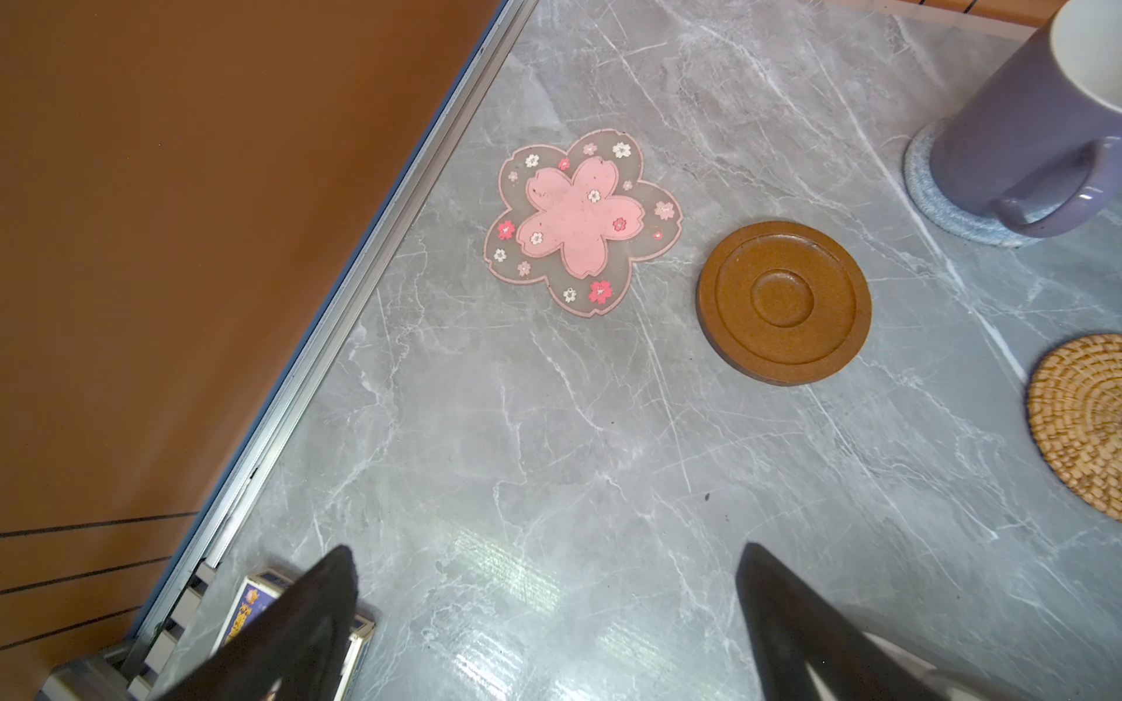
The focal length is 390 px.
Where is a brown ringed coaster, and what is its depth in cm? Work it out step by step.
Location: (785, 302)
Endpoints: (755, 378), (813, 229)
Apparent span = √((813 − 755)² + (378 − 229)²) = 160 px
Physical span ≈ 11.0 cm
Distance from the camera = focal length × physical span / apparent span = 390 × 11.0 / 160 = 26.8 cm
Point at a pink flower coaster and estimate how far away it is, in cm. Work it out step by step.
Location: (586, 220)
Endpoints: (514, 283), (639, 149)
Apparent span = √((639 − 514)² + (283 − 149)²) = 183 px
Physical span ≈ 14.7 cm
Distance from the camera = focal length × physical span / apparent span = 390 × 14.7 / 183 = 31.3 cm
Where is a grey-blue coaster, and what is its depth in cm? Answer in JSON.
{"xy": [983, 229], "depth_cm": 26.7}
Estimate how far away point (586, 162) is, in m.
0.326
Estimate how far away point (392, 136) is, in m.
0.366
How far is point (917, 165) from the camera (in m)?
0.285
